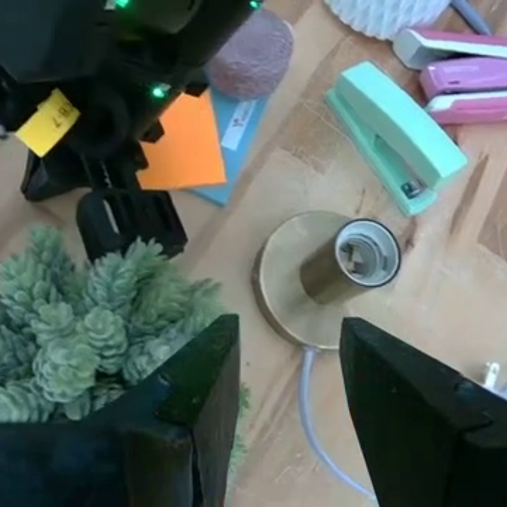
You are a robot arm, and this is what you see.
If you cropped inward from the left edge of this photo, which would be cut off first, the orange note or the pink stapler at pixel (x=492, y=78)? the orange note
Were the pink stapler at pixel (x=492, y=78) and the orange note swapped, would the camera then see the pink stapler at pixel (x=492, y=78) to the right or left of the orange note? left
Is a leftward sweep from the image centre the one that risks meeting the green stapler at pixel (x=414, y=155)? no
